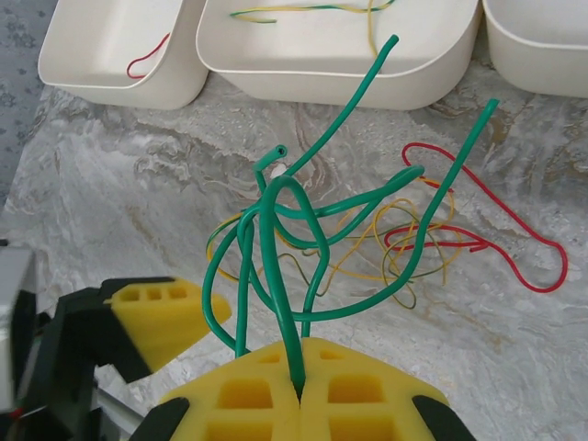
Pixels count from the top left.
**what is distance of the point at column 390, row 227 to the camera
Answer in millimeters. Reply in plain English.**
Its depth is about 310 mm.

**what is distance of the point at column 267, row 19 to the camera
Answer in millimeters. Reply in plain English.**
Its depth is about 409 mm.

**what is distance of the point at column 49, row 53 to the camera
Answer in millimeters. Reply in plain English.**
Its depth is about 492 mm.

**what is distance of the point at column 154, row 32 to the camera
Answer in millimeters. Reply in plain English.**
Its depth is about 508 mm.

**what is distance of the point at column 392, row 304 to the camera
Answer in millimeters. Reply in plain English.**
Its depth is about 297 mm.

**what is distance of the point at column 186, row 215 to the camera
Answer in millimeters. Reply in plain English.**
Its depth is about 417 mm.

